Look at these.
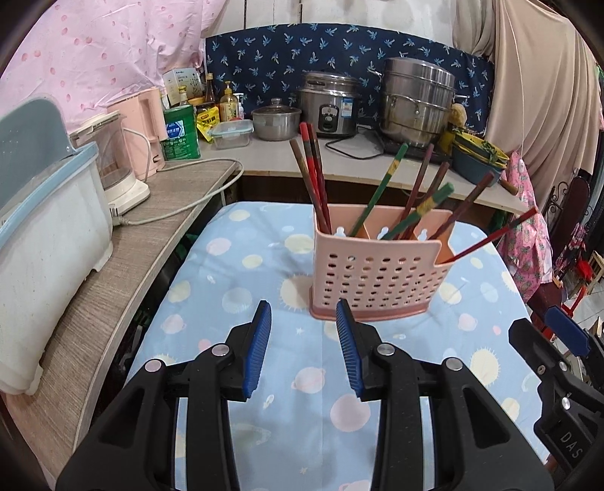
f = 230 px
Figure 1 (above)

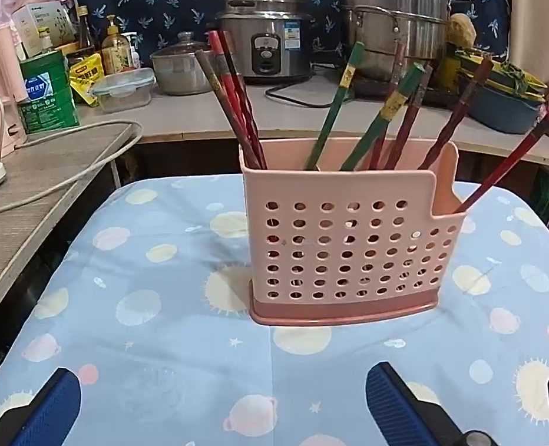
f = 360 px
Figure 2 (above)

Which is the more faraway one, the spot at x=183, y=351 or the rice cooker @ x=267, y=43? I think the rice cooker @ x=267, y=43.
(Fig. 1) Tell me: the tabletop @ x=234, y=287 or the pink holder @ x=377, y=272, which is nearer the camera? The pink holder, I think.
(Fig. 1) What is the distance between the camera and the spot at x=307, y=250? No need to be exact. Its depth is about 416 millimeters.
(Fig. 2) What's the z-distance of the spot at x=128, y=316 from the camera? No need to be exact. The camera is 315 millimeters from the spot at x=128, y=316.
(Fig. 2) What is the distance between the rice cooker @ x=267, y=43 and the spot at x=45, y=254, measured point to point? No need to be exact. The distance is about 686 millimeters.
